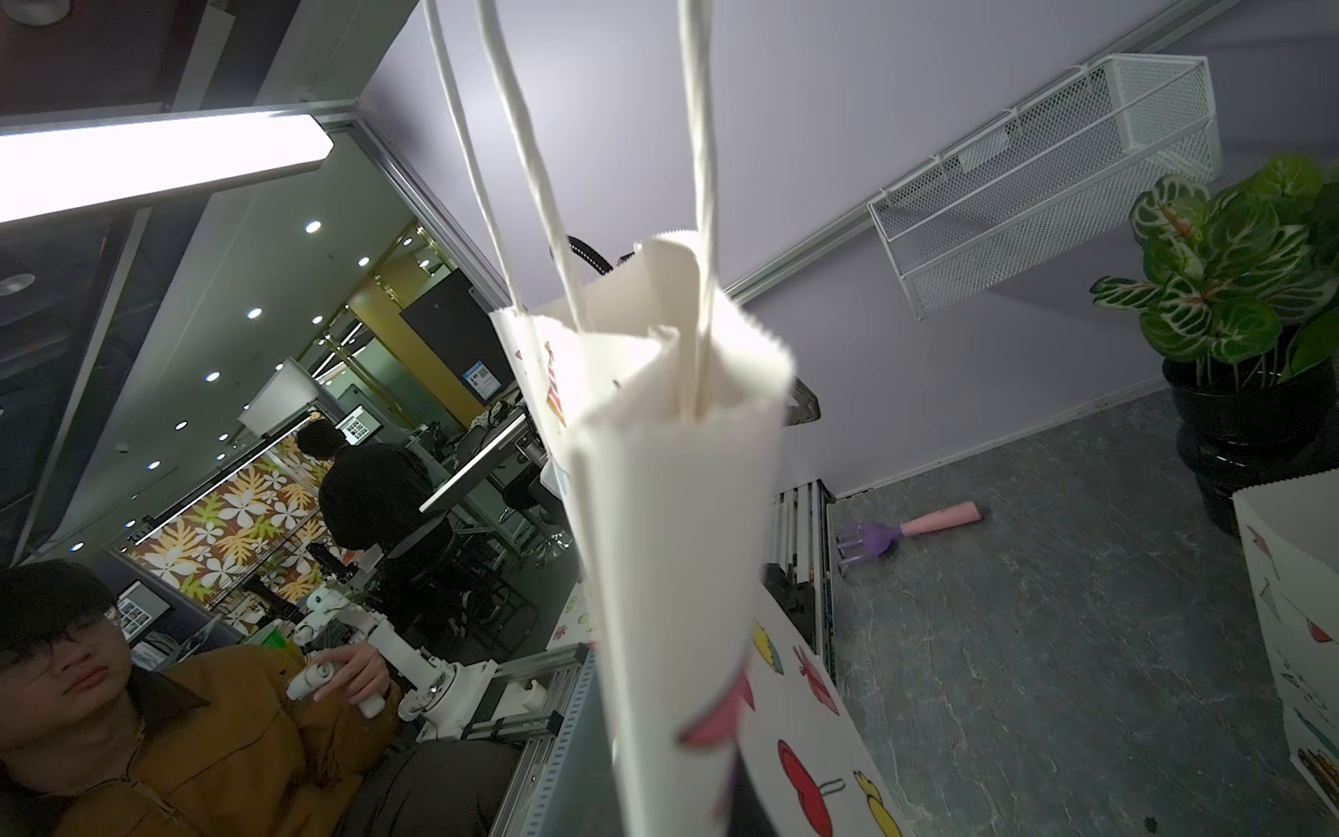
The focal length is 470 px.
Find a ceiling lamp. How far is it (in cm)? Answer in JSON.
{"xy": [132, 161], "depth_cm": 46.0}
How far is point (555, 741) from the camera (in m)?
0.069
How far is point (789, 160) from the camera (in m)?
0.620
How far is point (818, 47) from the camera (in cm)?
55.4
